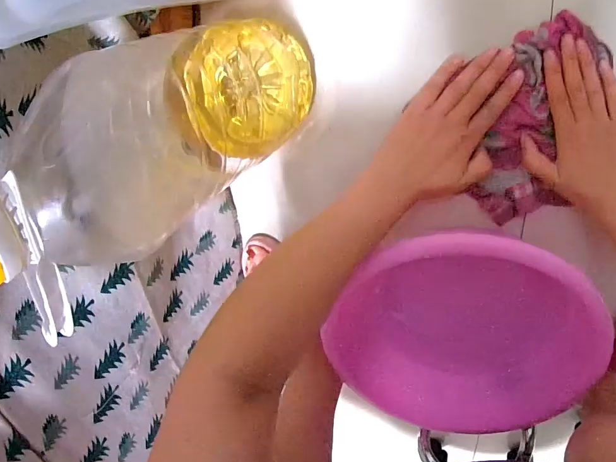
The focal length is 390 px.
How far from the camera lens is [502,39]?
0.979 feet

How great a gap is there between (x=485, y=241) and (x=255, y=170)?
11.65 inches

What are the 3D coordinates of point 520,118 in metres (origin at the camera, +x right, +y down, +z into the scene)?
(0.196, -0.110, 0.318)

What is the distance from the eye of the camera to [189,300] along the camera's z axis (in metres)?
0.485

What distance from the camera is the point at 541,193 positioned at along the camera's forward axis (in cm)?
35.6

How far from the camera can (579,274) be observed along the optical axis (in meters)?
0.289

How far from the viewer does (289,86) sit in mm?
392

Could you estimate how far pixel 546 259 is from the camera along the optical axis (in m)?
0.301

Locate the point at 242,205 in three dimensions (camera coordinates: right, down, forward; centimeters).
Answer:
(-9.2, -3.5, 53.4)

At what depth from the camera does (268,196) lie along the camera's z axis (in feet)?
1.665

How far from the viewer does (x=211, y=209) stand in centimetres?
49.4

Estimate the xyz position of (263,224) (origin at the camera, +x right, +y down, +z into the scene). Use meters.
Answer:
(-0.062, -0.009, 0.540)

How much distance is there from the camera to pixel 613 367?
1.278 feet
